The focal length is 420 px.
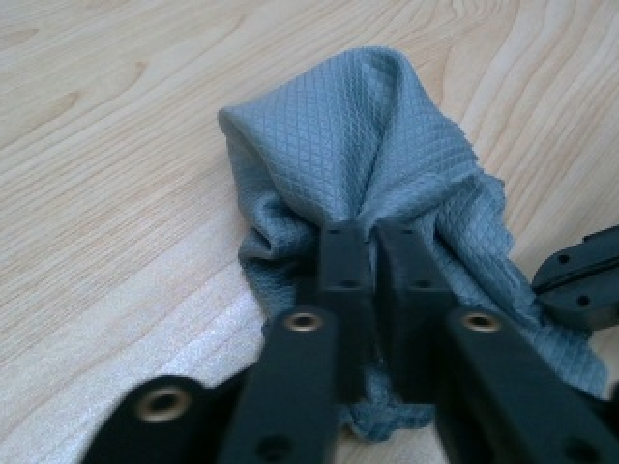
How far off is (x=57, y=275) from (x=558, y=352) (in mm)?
150

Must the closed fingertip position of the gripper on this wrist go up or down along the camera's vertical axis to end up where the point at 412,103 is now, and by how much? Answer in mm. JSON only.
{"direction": "up", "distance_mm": 45}

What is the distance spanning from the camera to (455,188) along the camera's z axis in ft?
0.367

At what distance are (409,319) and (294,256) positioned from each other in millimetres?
50

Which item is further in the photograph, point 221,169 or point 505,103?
point 505,103

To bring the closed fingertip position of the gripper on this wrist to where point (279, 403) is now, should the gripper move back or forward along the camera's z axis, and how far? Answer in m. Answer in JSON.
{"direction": "back", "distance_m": 0.060}

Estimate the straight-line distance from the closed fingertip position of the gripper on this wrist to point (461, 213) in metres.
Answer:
0.033

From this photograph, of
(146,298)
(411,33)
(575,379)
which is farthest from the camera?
(411,33)

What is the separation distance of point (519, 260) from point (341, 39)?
147 mm

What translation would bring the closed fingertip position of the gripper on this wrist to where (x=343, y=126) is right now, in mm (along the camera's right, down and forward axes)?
(-4, -37, 3)

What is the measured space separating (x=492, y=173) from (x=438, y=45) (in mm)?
93

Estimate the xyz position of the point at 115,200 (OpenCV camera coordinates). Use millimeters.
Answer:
(-71, -12, 156)

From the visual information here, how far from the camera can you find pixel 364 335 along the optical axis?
0.074 metres

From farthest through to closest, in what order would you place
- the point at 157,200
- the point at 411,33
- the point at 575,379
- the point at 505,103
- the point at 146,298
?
the point at 411,33 → the point at 505,103 → the point at 157,200 → the point at 146,298 → the point at 575,379

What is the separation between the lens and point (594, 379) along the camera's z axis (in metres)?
0.103

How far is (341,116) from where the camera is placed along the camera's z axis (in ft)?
0.387

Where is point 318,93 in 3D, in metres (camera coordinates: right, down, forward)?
(0.003, -0.041, 0.123)

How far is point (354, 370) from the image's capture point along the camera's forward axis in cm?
7.3

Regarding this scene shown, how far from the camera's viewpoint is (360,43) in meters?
0.221

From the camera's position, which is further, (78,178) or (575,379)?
(78,178)

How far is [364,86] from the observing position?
128mm

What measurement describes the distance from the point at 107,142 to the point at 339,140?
10.8 cm

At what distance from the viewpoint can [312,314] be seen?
0.233ft

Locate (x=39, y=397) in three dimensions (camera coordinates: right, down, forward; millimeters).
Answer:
(-74, 45, 117)

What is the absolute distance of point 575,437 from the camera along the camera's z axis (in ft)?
0.153

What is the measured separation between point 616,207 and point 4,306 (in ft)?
0.727

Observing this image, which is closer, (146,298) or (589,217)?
(146,298)
